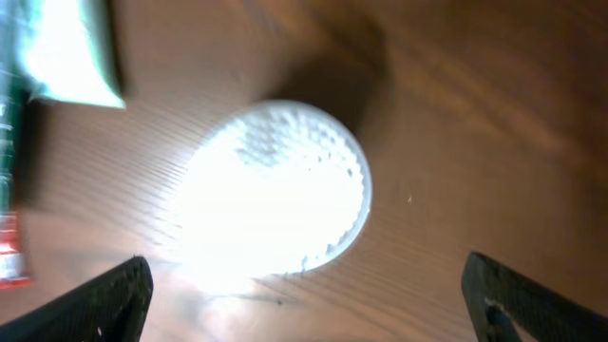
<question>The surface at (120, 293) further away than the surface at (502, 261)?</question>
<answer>No.</answer>
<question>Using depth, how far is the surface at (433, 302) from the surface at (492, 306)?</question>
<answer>It's about 20 cm.</answer>
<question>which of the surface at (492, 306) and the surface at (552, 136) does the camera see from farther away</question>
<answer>The surface at (552, 136), I'd say.</answer>
